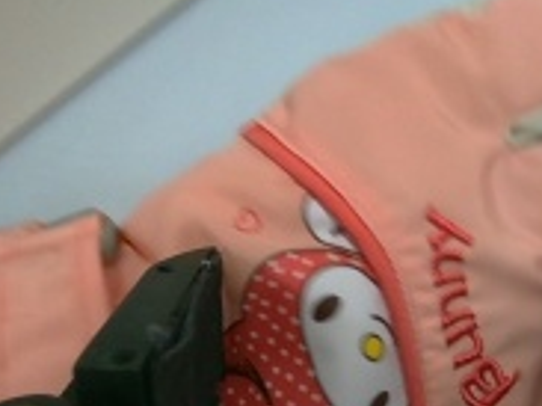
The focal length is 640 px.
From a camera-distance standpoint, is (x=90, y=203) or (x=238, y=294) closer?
(x=238, y=294)

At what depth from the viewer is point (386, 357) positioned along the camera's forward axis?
9.8 centimetres

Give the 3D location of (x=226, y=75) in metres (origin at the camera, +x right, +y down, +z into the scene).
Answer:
(-0.011, -0.034, 0.178)

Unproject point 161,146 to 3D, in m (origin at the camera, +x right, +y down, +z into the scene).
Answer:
(-0.027, -0.014, 0.171)

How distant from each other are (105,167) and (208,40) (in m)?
0.05

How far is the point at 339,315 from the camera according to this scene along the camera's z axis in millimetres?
100

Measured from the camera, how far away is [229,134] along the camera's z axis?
17.0 centimetres

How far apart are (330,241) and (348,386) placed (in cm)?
2.5

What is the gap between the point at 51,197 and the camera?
169 mm

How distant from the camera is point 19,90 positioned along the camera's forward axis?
18.7 centimetres

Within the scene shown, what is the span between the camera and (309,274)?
103 millimetres

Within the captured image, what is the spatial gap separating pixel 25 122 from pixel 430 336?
0.423ft

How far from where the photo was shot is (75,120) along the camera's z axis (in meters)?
0.18

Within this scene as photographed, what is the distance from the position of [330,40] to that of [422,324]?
0.332ft

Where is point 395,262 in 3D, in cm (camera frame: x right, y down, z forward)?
(2.1, 1.0, 10.4)

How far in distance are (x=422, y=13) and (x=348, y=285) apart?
0.10 m

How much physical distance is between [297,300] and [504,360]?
36 millimetres

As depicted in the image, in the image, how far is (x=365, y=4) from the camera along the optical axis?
0.18 metres

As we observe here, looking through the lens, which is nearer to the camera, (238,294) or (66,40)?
(238,294)

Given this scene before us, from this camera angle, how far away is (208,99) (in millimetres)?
176
